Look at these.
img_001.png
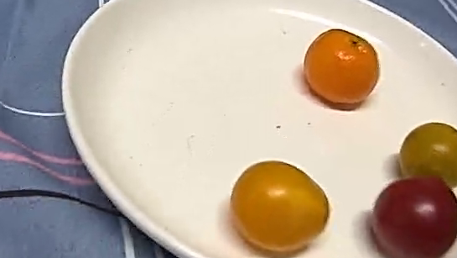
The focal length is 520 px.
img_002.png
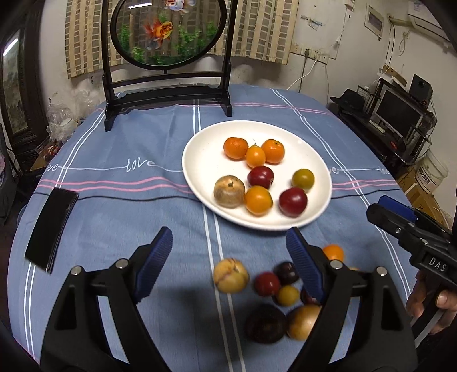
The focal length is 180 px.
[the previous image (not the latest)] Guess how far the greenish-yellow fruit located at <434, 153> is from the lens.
239 millimeters

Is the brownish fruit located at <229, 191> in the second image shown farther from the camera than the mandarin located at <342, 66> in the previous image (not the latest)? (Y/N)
N

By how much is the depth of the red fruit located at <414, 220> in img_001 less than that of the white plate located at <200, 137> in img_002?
110 millimeters

